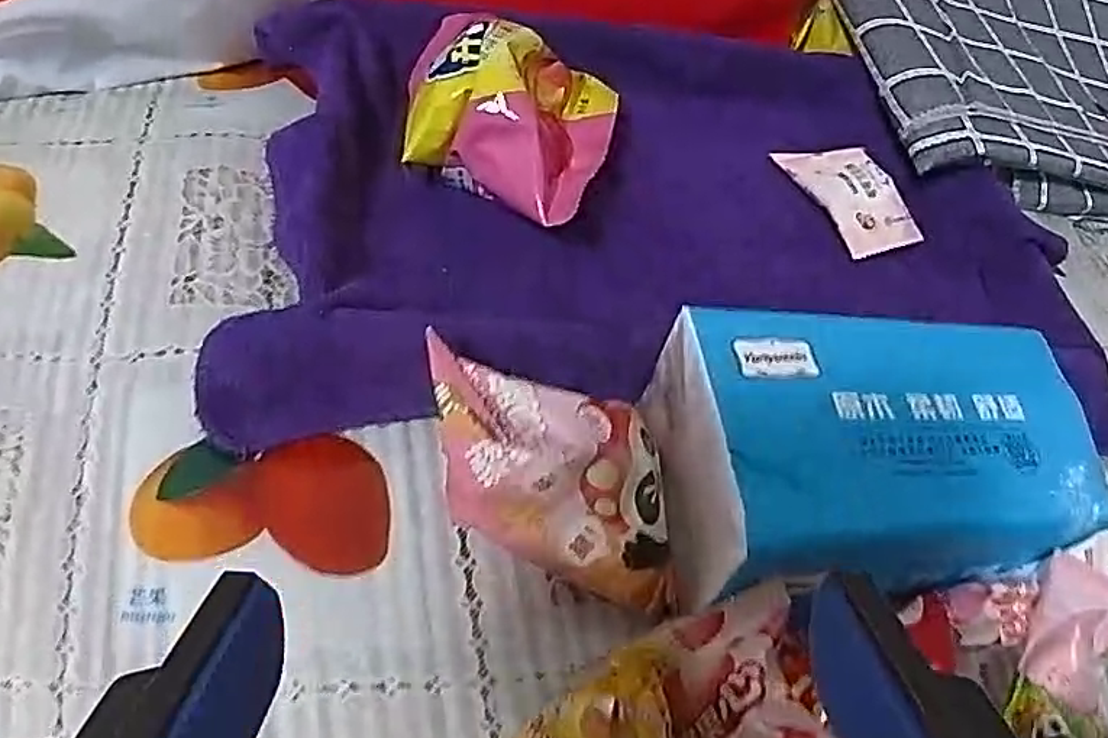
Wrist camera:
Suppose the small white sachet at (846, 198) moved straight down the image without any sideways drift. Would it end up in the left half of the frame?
no
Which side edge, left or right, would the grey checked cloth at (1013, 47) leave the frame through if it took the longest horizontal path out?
left
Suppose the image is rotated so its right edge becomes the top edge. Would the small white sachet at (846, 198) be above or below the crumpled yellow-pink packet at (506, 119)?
above
